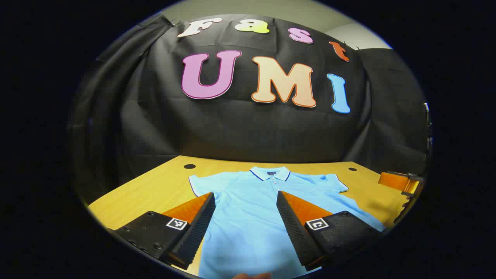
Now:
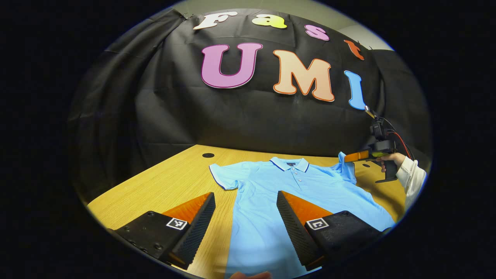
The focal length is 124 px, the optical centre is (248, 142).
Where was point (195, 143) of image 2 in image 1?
[178, 154]
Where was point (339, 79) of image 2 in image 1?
[321, 83]
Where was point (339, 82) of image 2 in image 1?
[321, 86]
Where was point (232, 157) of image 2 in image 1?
[213, 168]
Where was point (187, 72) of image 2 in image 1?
[168, 82]
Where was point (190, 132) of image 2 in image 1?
[173, 143]
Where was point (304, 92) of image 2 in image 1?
[284, 99]
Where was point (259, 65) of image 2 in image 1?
[238, 73]
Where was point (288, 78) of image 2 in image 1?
[267, 85]
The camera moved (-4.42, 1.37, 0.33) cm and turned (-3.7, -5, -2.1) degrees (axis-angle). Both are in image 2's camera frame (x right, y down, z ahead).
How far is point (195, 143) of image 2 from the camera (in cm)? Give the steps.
Same point in image 1: (178, 154)
Lens distortion: too large to triangulate
Depth by eye: about 64.4 cm
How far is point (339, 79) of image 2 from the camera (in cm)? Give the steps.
Same point in image 1: (321, 83)
Lens distortion: too large to triangulate
Depth by eye: about 45.3 cm
